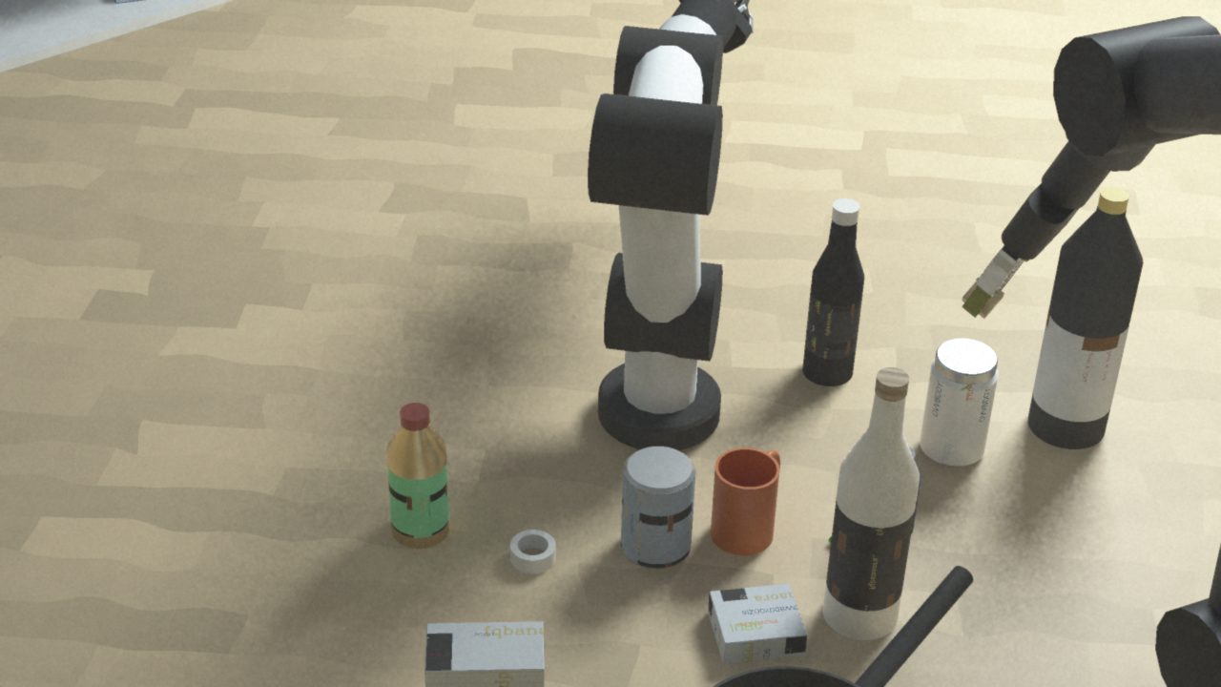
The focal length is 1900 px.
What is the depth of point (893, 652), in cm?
171.4
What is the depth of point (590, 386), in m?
2.222
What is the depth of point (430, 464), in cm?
193.1
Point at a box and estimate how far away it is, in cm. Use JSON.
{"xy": [756, 623], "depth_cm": 187.3}
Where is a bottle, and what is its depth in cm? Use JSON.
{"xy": [835, 302], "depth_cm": 216.2}
